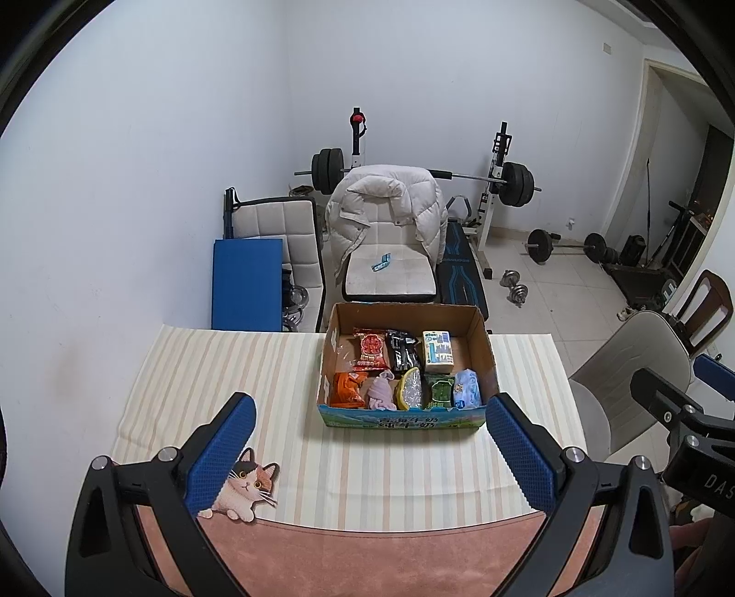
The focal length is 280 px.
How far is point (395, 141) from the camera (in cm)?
170.2
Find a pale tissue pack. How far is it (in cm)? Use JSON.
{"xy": [438, 352], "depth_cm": 59.5}
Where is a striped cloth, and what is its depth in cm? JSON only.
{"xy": [207, 391], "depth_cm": 57.3}
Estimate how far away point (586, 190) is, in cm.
173.8
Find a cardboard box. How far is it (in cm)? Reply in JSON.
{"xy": [483, 340], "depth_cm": 56.4}
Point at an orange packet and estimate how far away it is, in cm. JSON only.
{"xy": [347, 389], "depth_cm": 53.3}
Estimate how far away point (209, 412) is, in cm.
53.8
